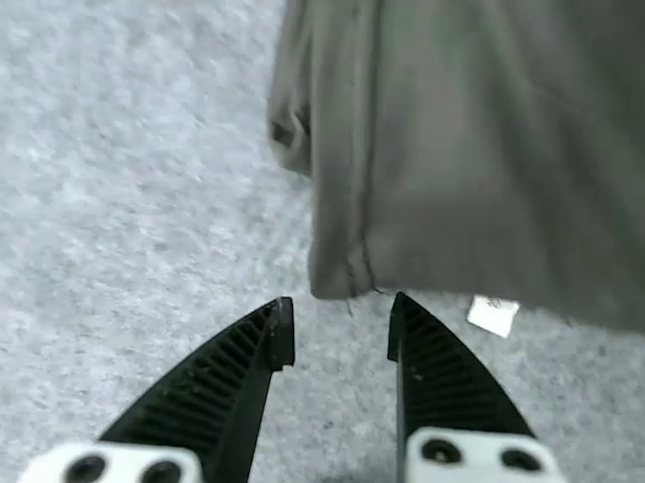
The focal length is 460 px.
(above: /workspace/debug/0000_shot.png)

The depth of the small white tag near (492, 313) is 6.5 inches.
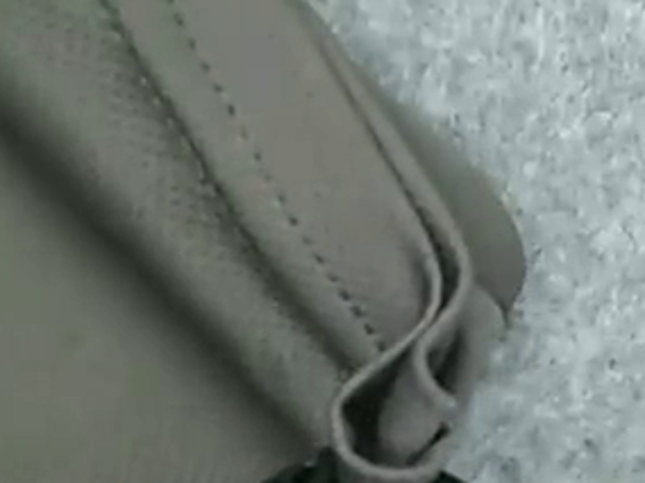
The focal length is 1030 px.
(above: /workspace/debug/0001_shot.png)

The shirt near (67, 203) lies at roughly 4.8 inches from the camera.
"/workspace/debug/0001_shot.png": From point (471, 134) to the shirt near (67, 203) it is 2.0 inches.
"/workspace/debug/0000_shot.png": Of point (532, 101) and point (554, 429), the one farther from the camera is point (554, 429).
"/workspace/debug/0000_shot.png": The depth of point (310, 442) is 7.3 inches.
